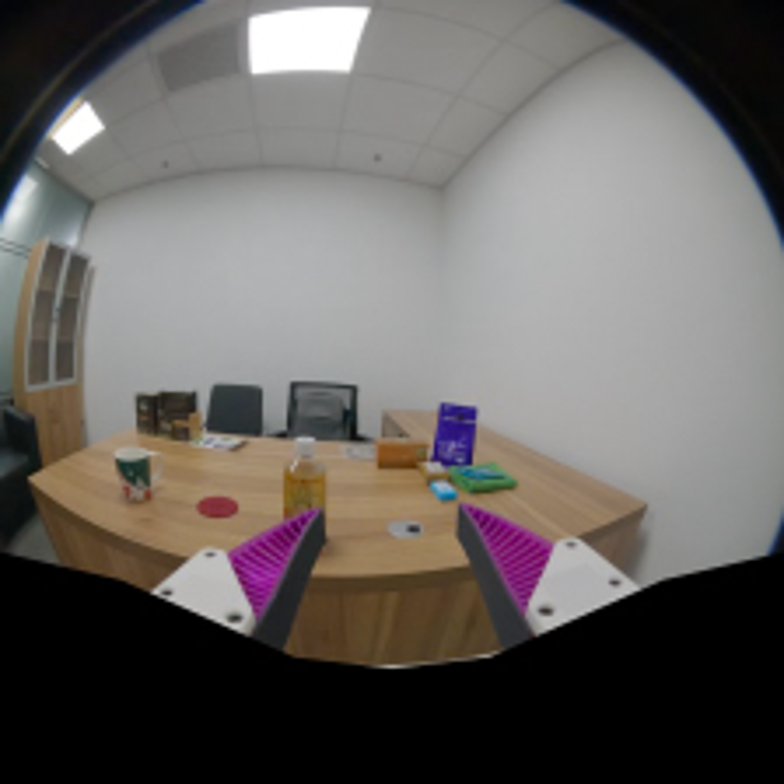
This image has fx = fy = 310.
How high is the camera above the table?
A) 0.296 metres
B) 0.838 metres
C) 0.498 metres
A

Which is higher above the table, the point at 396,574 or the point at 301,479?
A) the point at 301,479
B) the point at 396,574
A

